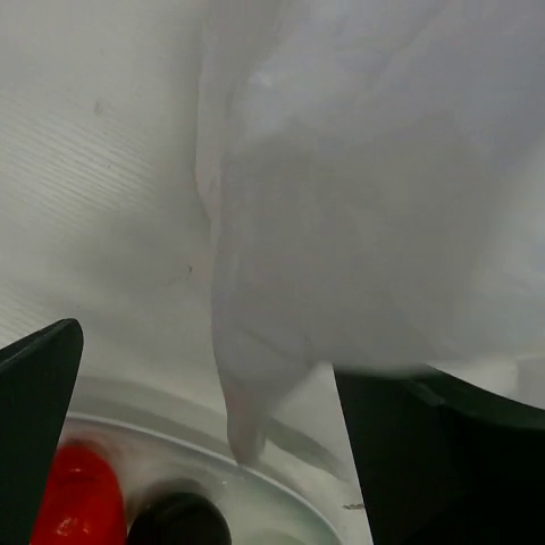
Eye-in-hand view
Would the white plastic bag seen at (394, 158) remain out ahead of the end effector after it moves 9 centimeters forward?
(A) Yes
(B) No
(A) Yes
By how much, and which way, is the white plastic bag seen at (394, 158) off to the side of the gripper?
(A) right by 11.5 centimeters
(B) left by 11.5 centimeters
(A) right by 11.5 centimeters
